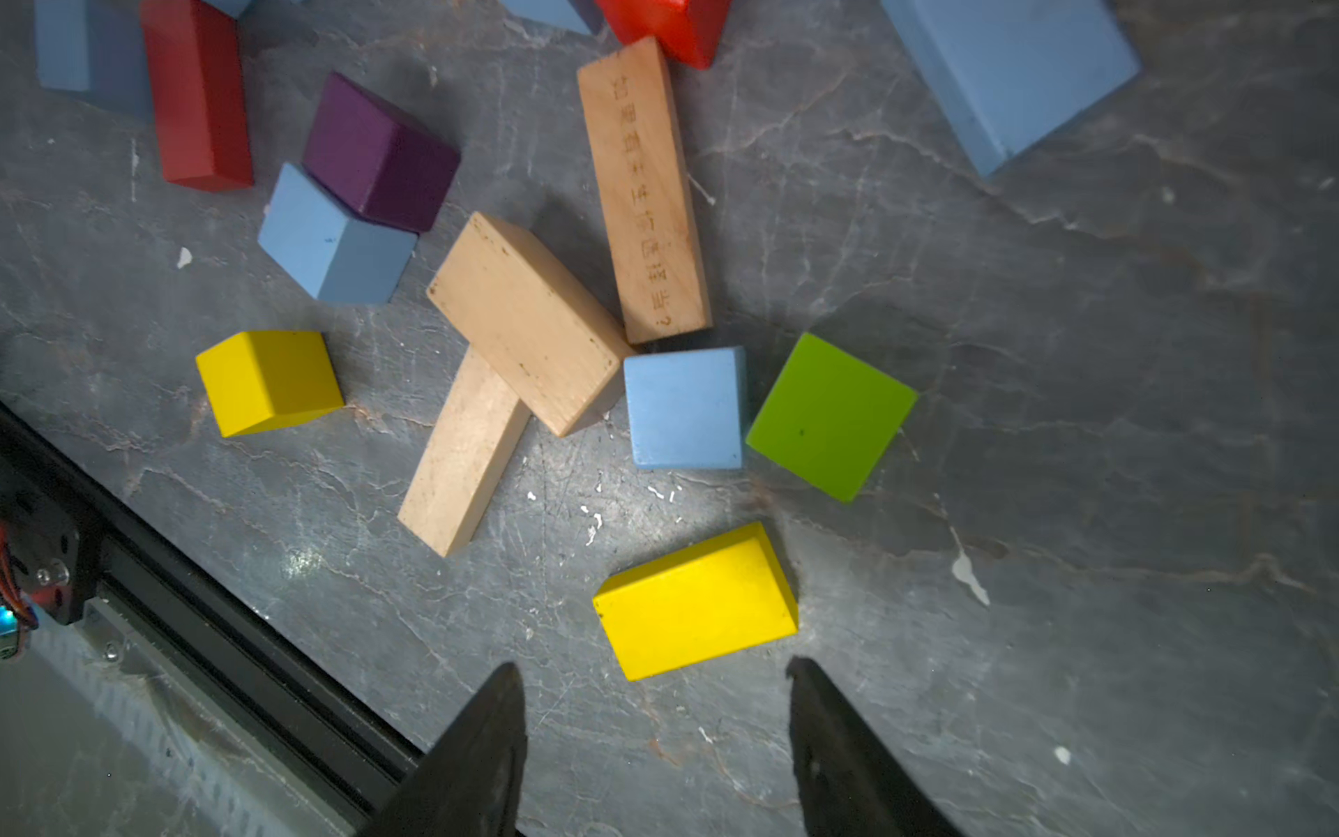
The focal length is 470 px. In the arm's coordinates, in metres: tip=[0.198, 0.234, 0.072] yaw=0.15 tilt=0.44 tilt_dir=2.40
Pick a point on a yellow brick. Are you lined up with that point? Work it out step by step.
Yellow brick: at (694, 602)
Going straight down, the gripper lands at: (705, 570)
Gap right in the picture: about -0.003 m
Gap up in the picture: about -0.011 m
Picture right, in the arm's axes = (cos(yaw), sin(yaw)) = (cos(0.15), sin(0.15)) = (0.989, 0.149)
Picture up, in the arm's axes = (-sin(yaw), cos(yaw)) = (-0.149, 0.989)
Move = gap right * picture right + gap up * picture up = -0.003 * (0.989, 0.149) + (-0.011) * (-0.149, 0.989) = (-0.001, -0.011) m
Target = tip + move = (0.198, 0.234) + (-0.001, -0.011) = (0.197, 0.223) m
Length of the move = sqrt((-0.001)^2 + (-0.011)^2) = 0.011 m
Lined up (within 0.02 m)? 0.011 < 0.02, so yes
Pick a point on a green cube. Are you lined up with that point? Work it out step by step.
Green cube: at (829, 417)
Going straight down, the gripper lands at: (705, 570)
Gap right in the picture: about 0.032 m
Gap up in the picture: about 0.048 m
Picture right, in the arm's axes = (cos(yaw), sin(yaw)) = (cos(0.15), sin(0.15)) = (0.989, 0.149)
Picture up, in the arm's axes = (-sin(yaw), cos(yaw)) = (-0.149, 0.989)
Move = gap right * picture right + gap up * picture up = 0.032 * (0.989, 0.149) + 0.048 * (-0.149, 0.989) = (0.024, 0.052) m
Target = tip + move = (0.198, 0.234) + (0.024, 0.052) = (0.222, 0.286) m
Length of the move = sqrt(0.024^2 + 0.052^2) = 0.057 m
Lined up (within 0.02 m)? 0.057 >= 0.02, so no
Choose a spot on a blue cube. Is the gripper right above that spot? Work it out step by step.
Blue cube: at (684, 407)
Going straight down, the gripper lands at: (705, 570)
Gap right in the picture: about -0.004 m
Gap up in the picture: about 0.049 m
Picture right, in the arm's axes = (cos(yaw), sin(yaw)) = (cos(0.15), sin(0.15)) = (0.989, 0.149)
Picture up, in the arm's axes = (-sin(yaw), cos(yaw)) = (-0.149, 0.989)
Move = gap right * picture right + gap up * picture up = -0.004 * (0.989, 0.149) + 0.049 * (-0.149, 0.989) = (-0.011, 0.048) m
Target = tip + move = (0.198, 0.234) + (-0.011, 0.048) = (0.187, 0.282) m
Length of the move = sqrt((-0.011)^2 + 0.048^2) = 0.049 m
Lined up (within 0.02 m)? 0.049 >= 0.02, so no
